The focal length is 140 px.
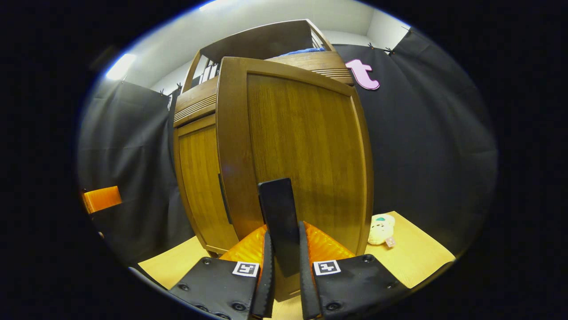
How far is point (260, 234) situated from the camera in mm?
113

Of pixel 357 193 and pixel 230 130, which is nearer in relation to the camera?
pixel 230 130

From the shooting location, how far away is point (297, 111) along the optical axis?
16.3 cm

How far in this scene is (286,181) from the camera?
11.8 cm

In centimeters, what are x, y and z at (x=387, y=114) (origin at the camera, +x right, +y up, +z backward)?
(59.1, 36.5, -50.4)

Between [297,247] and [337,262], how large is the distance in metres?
0.058

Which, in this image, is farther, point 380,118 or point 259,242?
point 380,118

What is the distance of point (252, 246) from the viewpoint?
9.1 cm

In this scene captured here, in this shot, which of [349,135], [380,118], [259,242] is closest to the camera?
[259,242]

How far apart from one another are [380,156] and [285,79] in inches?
26.65

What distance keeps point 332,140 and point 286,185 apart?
0.117 metres

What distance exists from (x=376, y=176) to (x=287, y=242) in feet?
2.332

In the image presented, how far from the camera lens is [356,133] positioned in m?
0.206

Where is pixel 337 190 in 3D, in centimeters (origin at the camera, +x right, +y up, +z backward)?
(8.2, -3.4, -19.3)

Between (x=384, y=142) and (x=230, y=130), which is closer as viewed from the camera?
(x=230, y=130)

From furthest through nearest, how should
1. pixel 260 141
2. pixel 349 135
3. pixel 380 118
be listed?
pixel 380 118, pixel 349 135, pixel 260 141

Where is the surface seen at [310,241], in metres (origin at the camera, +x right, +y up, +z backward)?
(0.023, -0.070, -0.101)

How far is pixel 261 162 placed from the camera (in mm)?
146

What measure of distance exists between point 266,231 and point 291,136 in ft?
0.411

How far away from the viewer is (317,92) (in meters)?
0.173

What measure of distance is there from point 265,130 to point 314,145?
6.9 cm

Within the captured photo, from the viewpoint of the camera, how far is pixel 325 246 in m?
0.090

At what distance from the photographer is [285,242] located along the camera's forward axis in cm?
10.8
